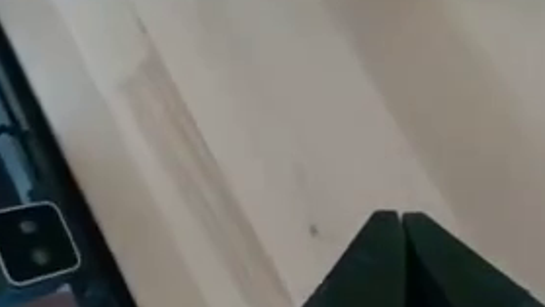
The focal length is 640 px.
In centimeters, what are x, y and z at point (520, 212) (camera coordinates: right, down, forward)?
(10.3, 2.4, 25.2)

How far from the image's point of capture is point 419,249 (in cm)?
8.6

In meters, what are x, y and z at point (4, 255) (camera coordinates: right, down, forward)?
(-0.136, 0.052, 0.346)

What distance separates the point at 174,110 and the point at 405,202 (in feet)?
0.451

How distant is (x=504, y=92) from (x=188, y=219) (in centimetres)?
18.0

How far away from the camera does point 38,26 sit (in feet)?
1.315

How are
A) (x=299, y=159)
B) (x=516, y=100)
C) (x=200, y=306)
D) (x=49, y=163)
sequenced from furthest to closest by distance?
(x=49, y=163)
(x=200, y=306)
(x=299, y=159)
(x=516, y=100)

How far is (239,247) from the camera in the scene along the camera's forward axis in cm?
33.0

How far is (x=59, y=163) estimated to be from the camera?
0.399 m

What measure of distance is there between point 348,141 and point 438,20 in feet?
0.225

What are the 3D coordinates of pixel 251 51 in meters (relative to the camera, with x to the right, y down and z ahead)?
(-0.010, -0.051, 0.318)

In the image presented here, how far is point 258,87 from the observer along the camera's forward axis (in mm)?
317

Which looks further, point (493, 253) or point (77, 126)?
point (77, 126)

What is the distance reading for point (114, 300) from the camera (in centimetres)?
37.6

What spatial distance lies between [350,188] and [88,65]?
0.179 meters

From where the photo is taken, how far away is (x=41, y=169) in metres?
0.396

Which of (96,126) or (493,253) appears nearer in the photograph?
(493,253)

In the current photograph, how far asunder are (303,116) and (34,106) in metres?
0.194

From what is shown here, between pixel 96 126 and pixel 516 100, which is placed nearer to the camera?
pixel 516 100

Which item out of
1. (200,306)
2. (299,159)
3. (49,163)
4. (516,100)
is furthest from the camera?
(49,163)

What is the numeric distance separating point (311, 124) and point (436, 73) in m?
0.066

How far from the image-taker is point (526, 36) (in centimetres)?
24.6

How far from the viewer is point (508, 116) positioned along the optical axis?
25.2 cm
